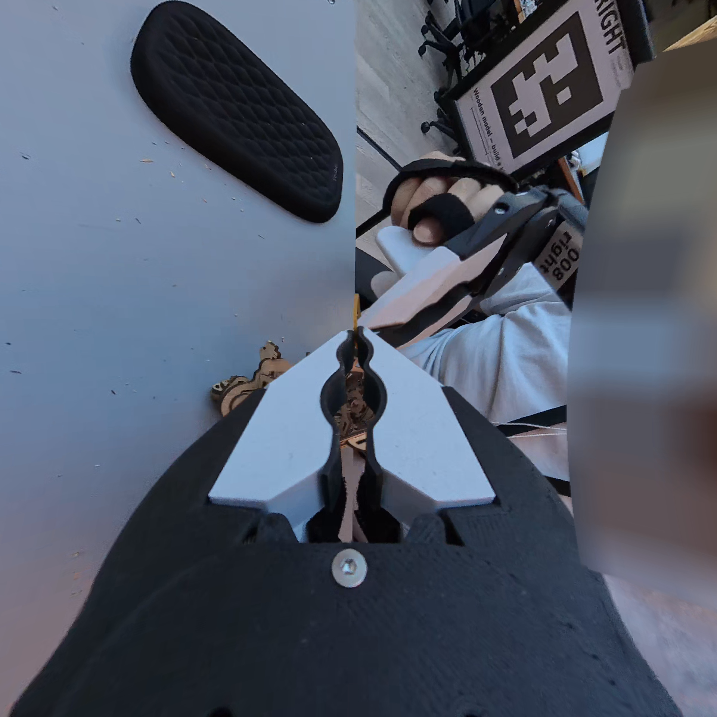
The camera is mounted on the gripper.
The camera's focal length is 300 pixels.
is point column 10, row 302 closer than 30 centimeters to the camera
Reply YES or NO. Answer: YES
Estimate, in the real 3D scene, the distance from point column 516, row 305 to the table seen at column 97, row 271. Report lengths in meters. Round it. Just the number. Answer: 0.42
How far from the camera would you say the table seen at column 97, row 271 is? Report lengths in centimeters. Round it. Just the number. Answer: 17
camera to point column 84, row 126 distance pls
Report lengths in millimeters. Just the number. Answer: 186
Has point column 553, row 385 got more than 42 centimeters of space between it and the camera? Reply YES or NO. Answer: NO
